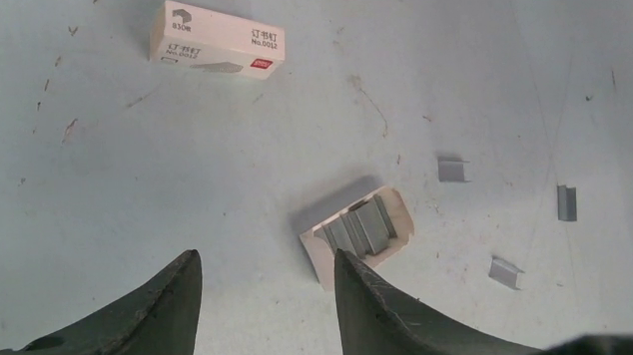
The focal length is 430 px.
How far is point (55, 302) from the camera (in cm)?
16.8
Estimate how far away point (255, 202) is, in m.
0.210
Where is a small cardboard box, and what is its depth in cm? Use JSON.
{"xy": [209, 41], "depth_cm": 17.5}
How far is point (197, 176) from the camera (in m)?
0.198
